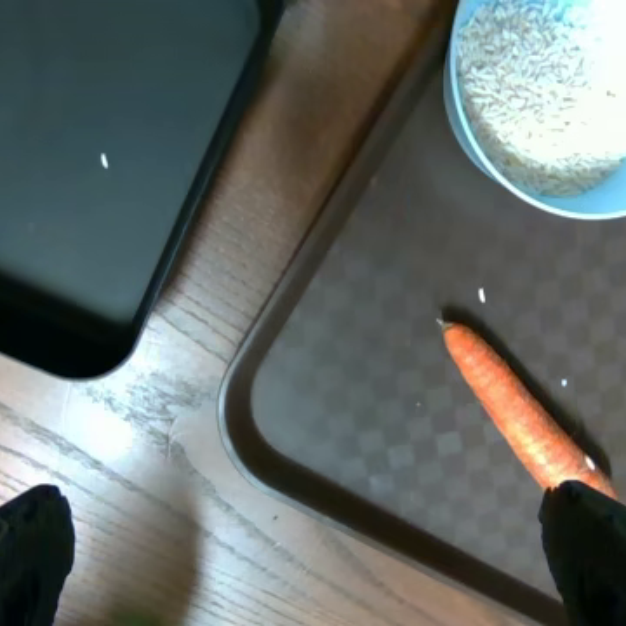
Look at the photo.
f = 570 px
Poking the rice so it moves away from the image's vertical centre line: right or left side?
Left
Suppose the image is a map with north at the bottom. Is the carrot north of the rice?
Yes
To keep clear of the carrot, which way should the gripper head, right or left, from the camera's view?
Left
